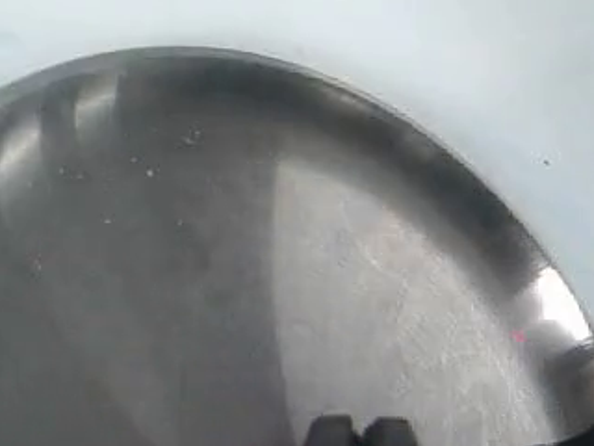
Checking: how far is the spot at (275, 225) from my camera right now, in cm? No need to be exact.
About 28 centimeters.
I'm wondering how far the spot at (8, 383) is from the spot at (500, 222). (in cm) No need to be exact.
They're about 18 centimeters apart.
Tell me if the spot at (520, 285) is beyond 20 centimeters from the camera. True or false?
true
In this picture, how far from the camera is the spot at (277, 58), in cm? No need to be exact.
31 centimeters from the camera.
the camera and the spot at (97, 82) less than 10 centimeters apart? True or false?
false
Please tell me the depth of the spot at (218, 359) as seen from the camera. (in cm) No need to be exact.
I'd estimate 25 centimeters.
